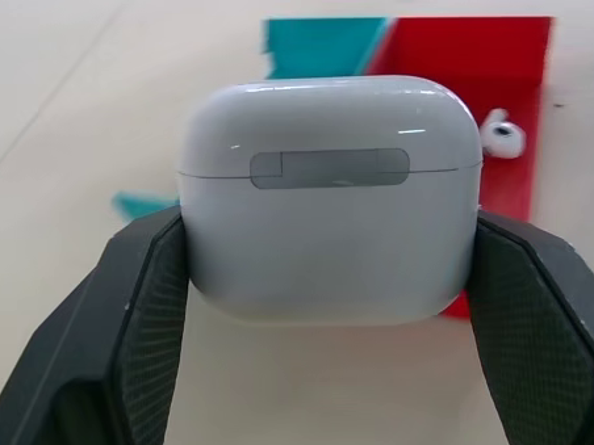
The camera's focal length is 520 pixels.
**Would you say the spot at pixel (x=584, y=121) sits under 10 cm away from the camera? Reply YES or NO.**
NO

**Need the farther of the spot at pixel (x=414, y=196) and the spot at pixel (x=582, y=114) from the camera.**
The spot at pixel (x=582, y=114)

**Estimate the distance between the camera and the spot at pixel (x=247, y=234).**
8.8 cm

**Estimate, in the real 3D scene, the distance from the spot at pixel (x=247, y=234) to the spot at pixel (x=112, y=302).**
2.6 cm

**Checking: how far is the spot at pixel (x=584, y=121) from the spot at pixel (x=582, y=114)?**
0.6 cm

